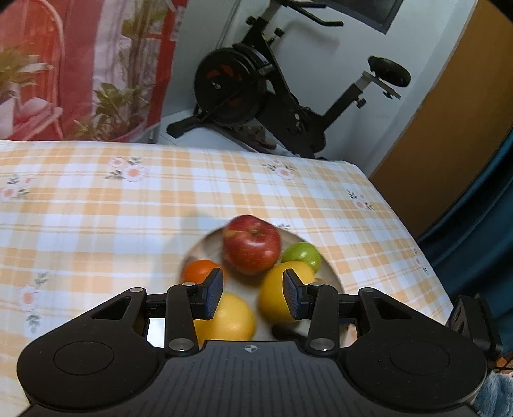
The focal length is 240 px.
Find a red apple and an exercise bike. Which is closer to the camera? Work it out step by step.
Red apple: pixel (252, 243), depth: about 23.2 cm
Exercise bike: pixel (232, 93), depth: about 116.4 cm
Depths: 23.2 < 116.4
Closer to the camera: red apple
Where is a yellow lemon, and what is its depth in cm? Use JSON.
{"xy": [273, 307], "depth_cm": 21.6}
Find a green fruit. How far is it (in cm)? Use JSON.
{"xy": [305, 252], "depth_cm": 26.2}
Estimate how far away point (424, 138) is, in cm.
60.9
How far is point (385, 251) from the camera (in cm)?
38.6
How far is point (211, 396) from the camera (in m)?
0.041
